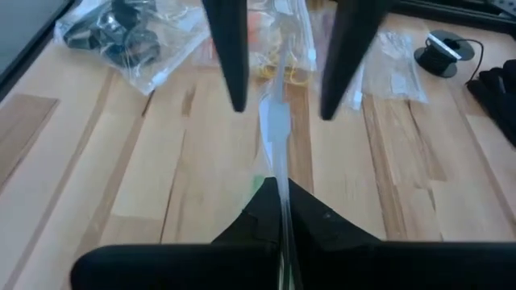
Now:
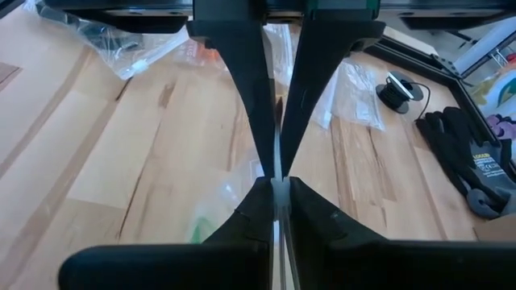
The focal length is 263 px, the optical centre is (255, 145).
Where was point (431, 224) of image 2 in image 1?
[492, 201]
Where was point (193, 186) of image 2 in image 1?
[222, 190]
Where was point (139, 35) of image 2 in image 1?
[155, 48]
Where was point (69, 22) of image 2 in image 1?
[91, 47]
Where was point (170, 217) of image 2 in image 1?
[204, 223]
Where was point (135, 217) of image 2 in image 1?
[172, 226]
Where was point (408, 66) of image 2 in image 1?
[454, 19]
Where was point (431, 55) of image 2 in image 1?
[485, 0]
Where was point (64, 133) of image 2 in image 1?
[101, 155]
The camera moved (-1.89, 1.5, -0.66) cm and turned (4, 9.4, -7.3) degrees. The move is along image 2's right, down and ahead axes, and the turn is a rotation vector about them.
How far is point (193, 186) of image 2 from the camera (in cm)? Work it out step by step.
Same point in image 1: (222, 190)
Lens distortion: small
With the camera's turn undone = (222, 190) rotated by (-4, -9.4, 7.3) degrees = (169, 204)
Parallax in x = 169 - 193 = -24 px
Pixels from centre = 169 - 255 = -86 px
Depth = (focal length * move right - pixels from centre * move ahead) / parallax = (263 * (-1.89) - (-86) * (-0.66)) / (-24) = (-497.07 - 56.76) / (-24) = -553.83 / (-24) = 23.1 cm
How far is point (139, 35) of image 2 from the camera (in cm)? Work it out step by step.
Same point in image 1: (155, 48)
Lens distortion: small
With the camera's turn undone = (155, 48) rotated by (-4, -9.4, 7.3) degrees = (119, 47)
Parallax in x = 119 - 139 = -20 px
Pixels from centre = 119 - 255 = -136 px
Depth = (focal length * move right - pixels from centre * move ahead) / parallax = (263 * (-1.89) - (-136) * (-0.66)) / (-20) = (-497.07 - 89.76) / (-20) = -586.83 / (-20) = 29.3 cm
